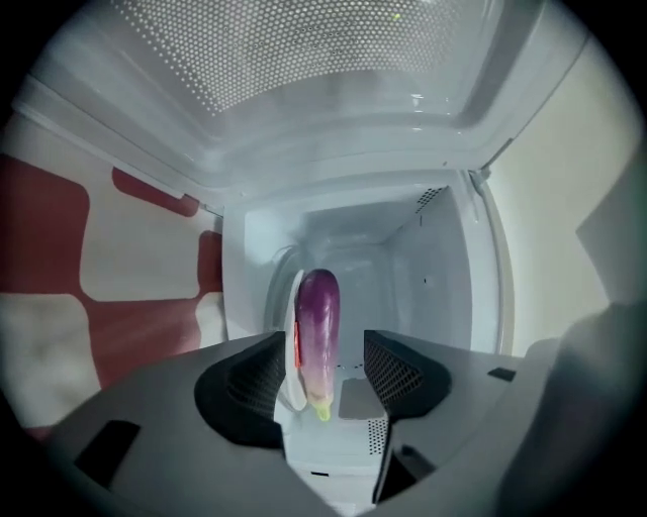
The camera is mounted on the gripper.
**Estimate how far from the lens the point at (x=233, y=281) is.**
~12.2 cm

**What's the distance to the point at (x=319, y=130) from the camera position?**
~6.7 cm

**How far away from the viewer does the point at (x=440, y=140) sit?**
~6.4 cm

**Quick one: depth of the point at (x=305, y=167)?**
~9.0 cm

